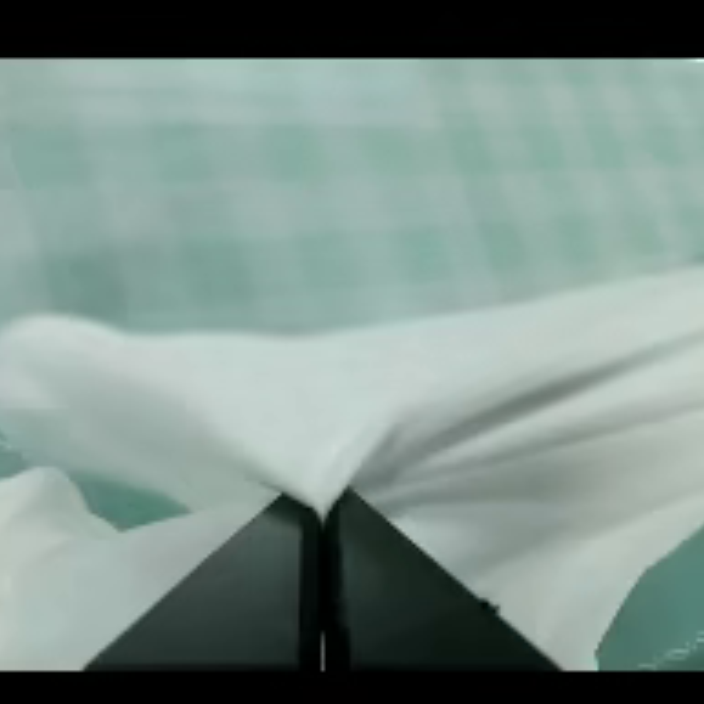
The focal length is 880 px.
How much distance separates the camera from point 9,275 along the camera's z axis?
44.7 centimetres

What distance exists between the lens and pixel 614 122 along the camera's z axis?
737 millimetres

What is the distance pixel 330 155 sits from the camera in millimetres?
584

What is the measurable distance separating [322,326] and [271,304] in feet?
0.11

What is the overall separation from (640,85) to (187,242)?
461mm

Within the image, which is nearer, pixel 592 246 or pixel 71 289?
pixel 71 289

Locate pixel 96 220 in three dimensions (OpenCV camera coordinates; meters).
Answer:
(-0.141, -0.072, 0.483)

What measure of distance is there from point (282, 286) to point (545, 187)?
0.26 m

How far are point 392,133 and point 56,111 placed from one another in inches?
9.03

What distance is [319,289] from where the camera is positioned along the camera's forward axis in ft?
1.79

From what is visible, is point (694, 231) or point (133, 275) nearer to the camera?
point (133, 275)

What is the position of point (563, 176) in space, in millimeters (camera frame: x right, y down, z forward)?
(164, -136, 686)

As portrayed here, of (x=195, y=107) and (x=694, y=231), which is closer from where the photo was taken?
(x=195, y=107)

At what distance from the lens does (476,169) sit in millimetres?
652

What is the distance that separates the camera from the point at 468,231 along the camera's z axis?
0.63 metres

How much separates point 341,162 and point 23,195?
21.1cm

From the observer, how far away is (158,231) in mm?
500

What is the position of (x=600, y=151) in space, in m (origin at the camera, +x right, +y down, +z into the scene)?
(0.200, -0.162, 0.718)

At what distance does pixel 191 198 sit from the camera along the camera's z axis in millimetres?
518

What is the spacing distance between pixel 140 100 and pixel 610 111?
40.6 centimetres

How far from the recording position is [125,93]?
520 mm
